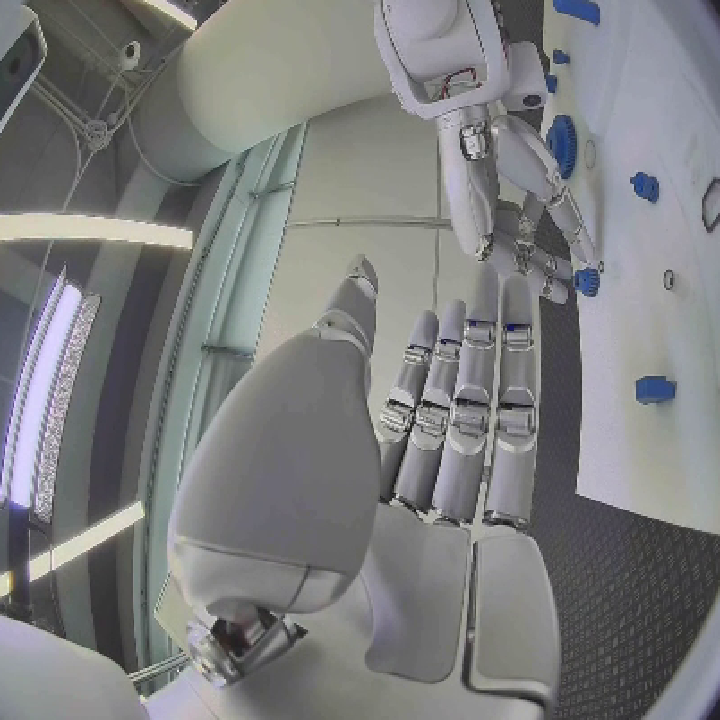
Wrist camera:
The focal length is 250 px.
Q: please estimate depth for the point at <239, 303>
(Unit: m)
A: 1.78 meters
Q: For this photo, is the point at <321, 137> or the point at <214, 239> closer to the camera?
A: the point at <321, 137>
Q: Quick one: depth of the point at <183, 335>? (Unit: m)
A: 1.57 meters
